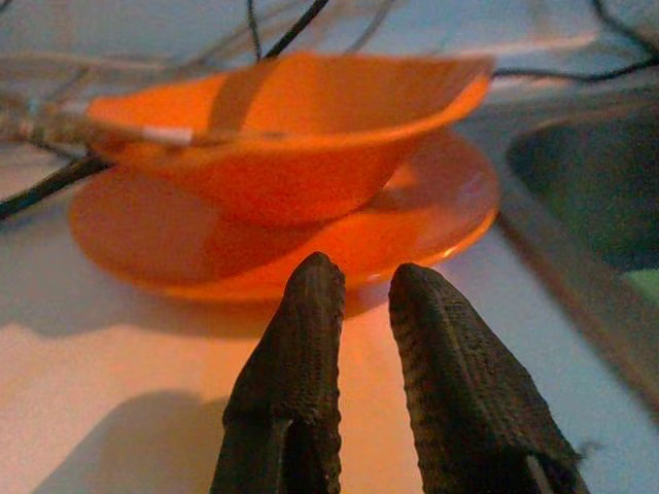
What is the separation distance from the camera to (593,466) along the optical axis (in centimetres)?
10.9

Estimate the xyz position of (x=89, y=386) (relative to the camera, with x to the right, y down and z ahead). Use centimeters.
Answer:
(-8.9, 5.1, 14.9)

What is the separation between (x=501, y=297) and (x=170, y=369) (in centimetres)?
13.1

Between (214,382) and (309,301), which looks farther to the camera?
(214,382)

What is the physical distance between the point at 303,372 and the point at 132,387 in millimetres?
112

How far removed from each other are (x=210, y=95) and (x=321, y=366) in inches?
9.08

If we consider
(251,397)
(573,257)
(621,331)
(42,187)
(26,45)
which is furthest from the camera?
(26,45)

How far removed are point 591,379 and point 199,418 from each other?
12.7 centimetres

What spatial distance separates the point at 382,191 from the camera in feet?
0.713

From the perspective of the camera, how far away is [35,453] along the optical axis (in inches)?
5.10

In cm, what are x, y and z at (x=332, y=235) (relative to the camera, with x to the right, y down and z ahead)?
(-0.1, -0.5, 19.6)

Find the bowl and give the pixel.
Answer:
(289, 133)

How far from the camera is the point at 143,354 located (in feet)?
0.520

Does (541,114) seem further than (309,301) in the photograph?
Yes

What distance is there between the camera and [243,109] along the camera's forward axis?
0.267m

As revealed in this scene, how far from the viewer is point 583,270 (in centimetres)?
17.5

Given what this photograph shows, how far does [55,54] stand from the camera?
1.160ft

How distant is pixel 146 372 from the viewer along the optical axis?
15.1cm
